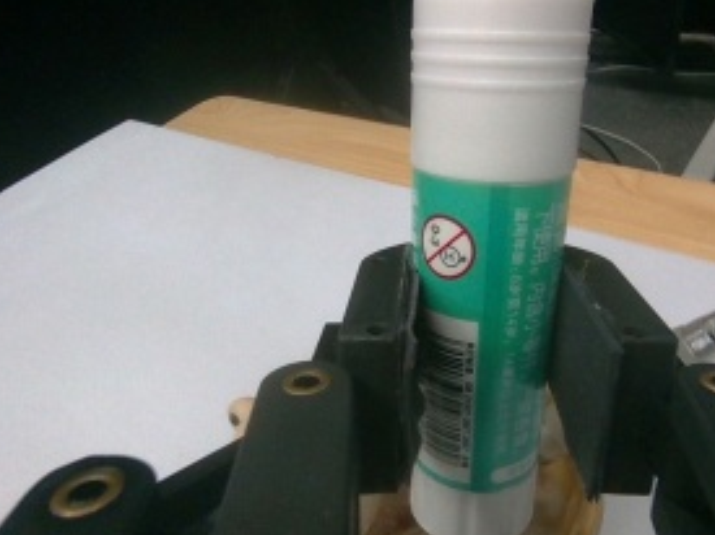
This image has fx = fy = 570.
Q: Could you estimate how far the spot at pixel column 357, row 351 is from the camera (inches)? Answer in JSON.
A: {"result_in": 3.0}
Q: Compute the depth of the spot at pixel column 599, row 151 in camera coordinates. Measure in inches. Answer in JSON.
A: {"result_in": 56.8}
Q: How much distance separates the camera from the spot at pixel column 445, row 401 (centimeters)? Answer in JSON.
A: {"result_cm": 9.5}
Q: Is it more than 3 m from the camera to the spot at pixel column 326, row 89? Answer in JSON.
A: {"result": false}
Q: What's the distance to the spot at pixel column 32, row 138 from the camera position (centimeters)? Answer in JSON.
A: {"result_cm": 100.9}
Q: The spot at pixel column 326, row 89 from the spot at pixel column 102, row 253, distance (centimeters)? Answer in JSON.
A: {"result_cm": 125.8}
